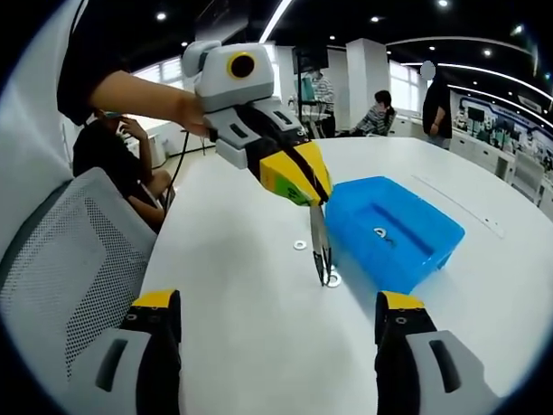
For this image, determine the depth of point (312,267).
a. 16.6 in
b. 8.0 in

b.

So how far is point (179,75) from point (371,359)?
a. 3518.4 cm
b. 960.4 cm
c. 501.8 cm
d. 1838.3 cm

c.

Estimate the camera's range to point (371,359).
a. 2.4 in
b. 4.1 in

b.

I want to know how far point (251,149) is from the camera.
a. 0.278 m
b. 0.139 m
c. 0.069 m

b.

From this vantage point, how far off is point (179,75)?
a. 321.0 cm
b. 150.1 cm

a.

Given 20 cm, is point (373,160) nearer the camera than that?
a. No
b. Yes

a.

